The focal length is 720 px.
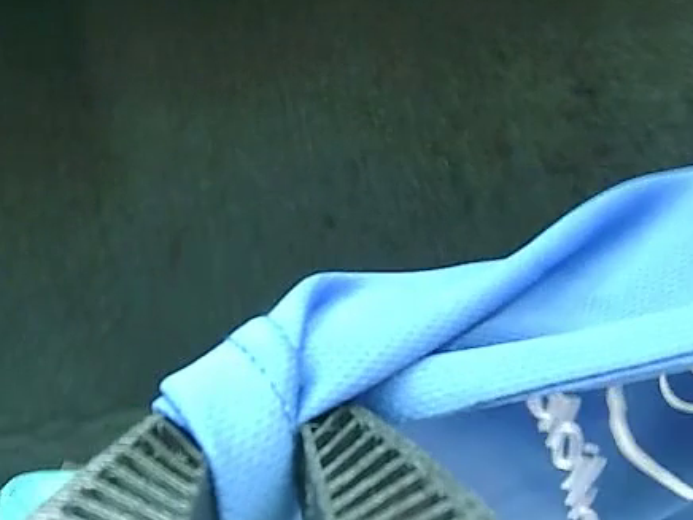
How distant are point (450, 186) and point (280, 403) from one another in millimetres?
183

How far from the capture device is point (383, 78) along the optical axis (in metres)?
0.294

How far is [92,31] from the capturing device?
0.319m

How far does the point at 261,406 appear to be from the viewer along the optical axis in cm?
10.9

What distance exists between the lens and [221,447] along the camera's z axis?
0.103 m

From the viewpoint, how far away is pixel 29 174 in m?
0.311

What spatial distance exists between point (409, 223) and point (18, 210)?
16.8 centimetres

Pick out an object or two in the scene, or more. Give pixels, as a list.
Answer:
- blue shirt [598,285]

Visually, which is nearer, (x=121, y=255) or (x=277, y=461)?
(x=277, y=461)

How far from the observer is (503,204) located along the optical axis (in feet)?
0.901

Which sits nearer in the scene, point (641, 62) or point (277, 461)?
point (277, 461)

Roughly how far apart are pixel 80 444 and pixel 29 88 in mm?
157

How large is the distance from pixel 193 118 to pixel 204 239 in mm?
53

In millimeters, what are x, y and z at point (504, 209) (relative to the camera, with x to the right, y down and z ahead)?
(59, -19, 274)

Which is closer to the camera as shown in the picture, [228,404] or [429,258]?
[228,404]

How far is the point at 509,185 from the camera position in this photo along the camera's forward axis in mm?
276

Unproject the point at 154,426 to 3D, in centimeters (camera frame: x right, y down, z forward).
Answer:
(-2.7, 2.4, 10.2)

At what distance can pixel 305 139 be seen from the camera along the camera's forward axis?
0.294m
